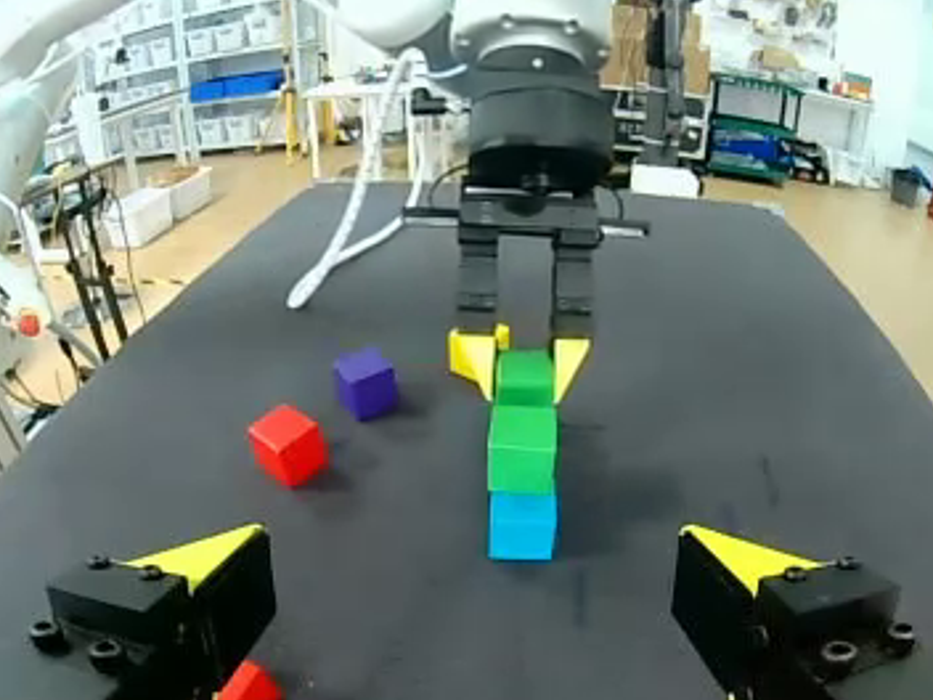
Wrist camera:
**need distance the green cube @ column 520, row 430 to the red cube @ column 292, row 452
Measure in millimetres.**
127

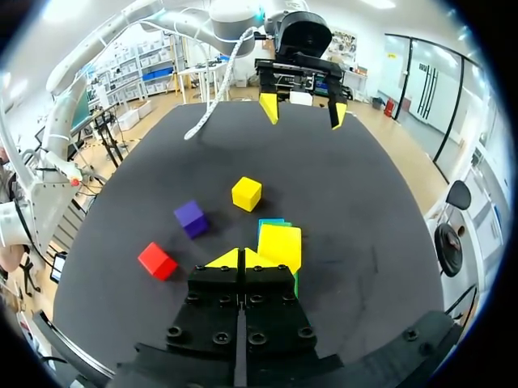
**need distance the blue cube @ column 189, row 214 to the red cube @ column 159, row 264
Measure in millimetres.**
72

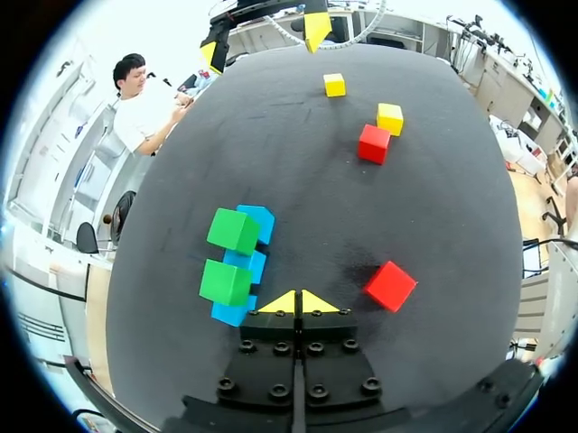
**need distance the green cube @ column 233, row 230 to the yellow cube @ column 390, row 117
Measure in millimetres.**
212

